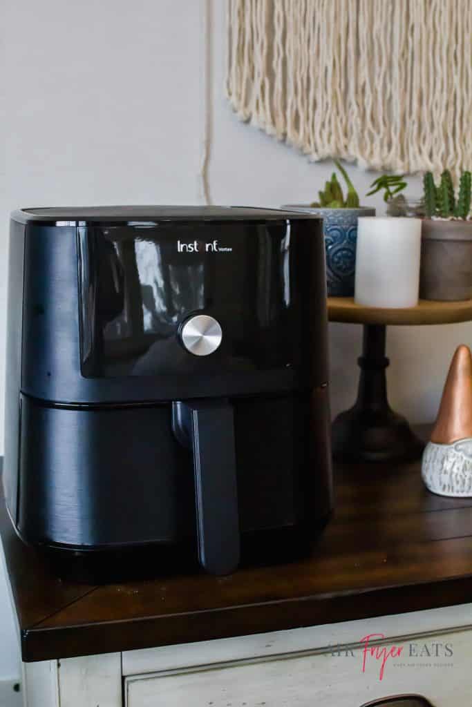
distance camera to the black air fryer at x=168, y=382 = 1.18 m
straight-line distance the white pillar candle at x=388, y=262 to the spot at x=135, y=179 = 0.36 m
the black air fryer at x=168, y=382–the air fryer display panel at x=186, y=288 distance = 0.09 m
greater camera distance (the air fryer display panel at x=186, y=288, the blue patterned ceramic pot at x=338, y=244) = the blue patterned ceramic pot
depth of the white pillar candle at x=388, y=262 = 1.45 m
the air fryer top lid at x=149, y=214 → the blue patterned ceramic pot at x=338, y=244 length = 0.38 m
